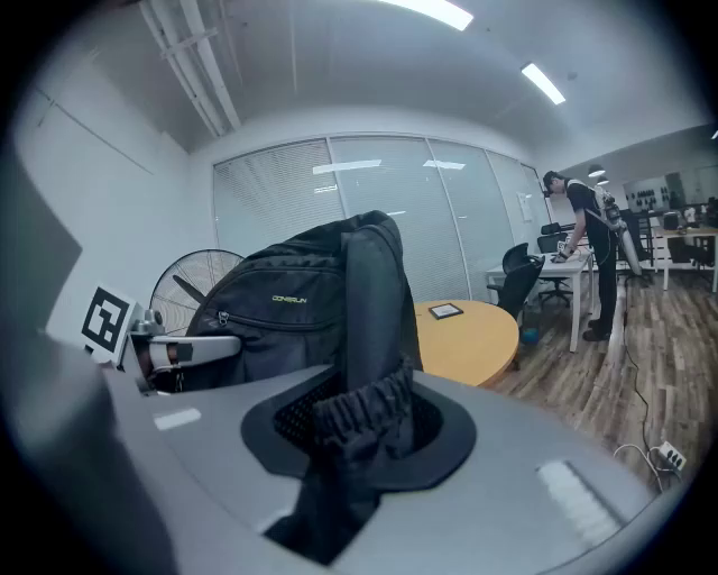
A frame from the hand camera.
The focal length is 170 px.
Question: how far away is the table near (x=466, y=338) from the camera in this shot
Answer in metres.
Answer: 0.57 metres.

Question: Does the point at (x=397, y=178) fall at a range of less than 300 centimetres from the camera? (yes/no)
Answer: Yes.

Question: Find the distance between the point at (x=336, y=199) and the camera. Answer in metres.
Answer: 1.32 metres.

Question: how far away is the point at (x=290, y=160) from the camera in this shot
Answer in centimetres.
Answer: 122 centimetres.

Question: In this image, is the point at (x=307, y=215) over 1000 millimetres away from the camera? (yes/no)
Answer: Yes.

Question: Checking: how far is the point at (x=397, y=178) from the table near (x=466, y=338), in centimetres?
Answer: 150 centimetres.

